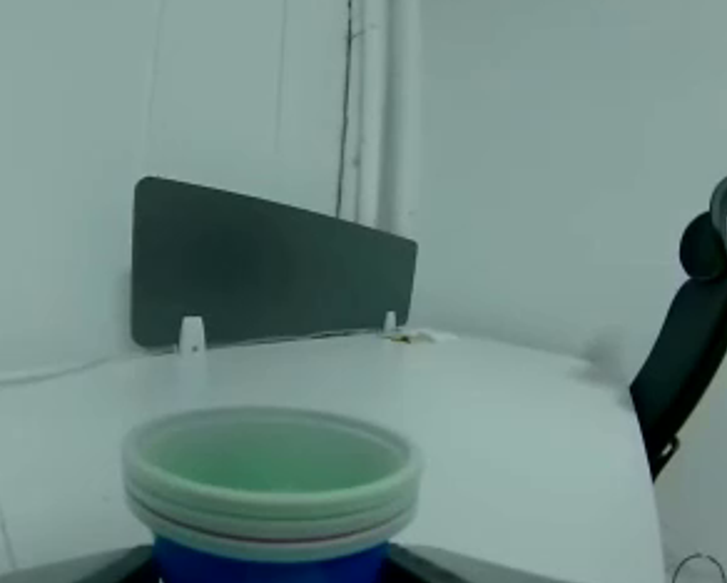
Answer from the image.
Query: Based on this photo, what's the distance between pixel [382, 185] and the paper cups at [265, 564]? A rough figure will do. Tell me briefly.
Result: 119 centimetres or so.
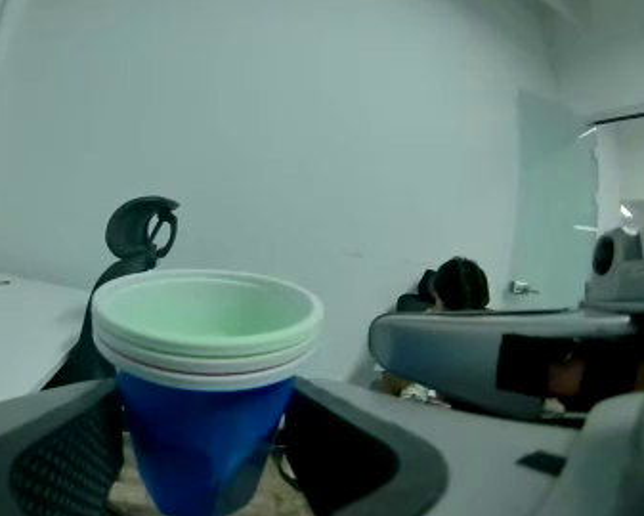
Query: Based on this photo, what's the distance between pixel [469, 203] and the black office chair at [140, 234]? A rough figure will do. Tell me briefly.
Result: 179 centimetres or so.
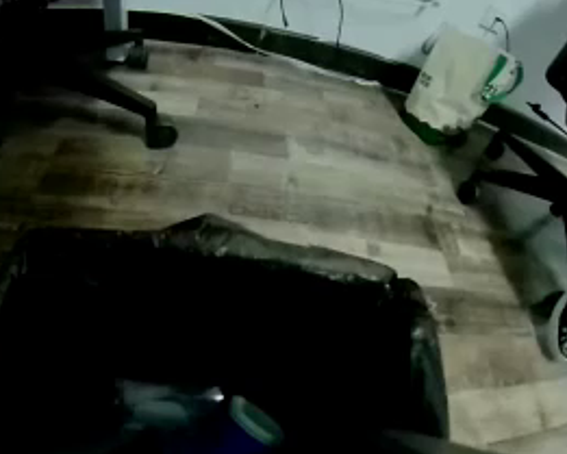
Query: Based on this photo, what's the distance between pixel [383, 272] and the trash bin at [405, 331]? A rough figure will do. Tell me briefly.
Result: 4 centimetres or so.
